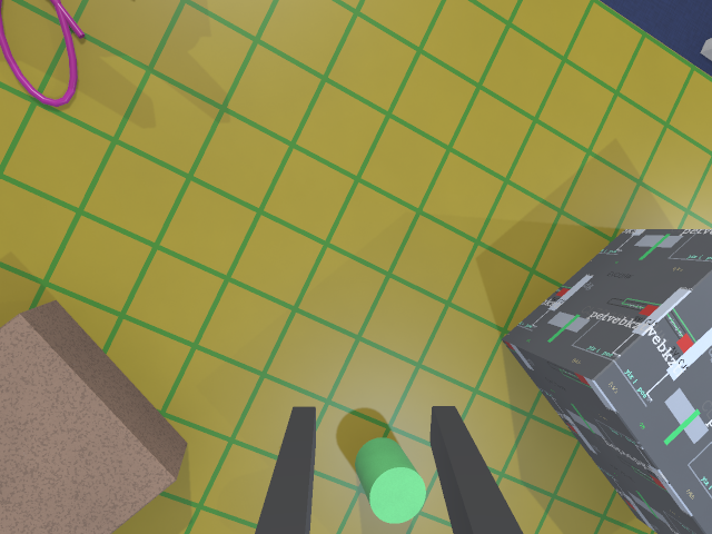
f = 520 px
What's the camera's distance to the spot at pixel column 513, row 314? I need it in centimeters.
36.2
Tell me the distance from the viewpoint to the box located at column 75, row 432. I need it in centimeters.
26.4
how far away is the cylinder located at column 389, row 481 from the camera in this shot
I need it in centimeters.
30.6
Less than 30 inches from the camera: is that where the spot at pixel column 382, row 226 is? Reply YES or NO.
YES
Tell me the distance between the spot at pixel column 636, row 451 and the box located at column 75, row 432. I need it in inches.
11.7
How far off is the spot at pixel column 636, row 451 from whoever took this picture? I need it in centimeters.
28.3
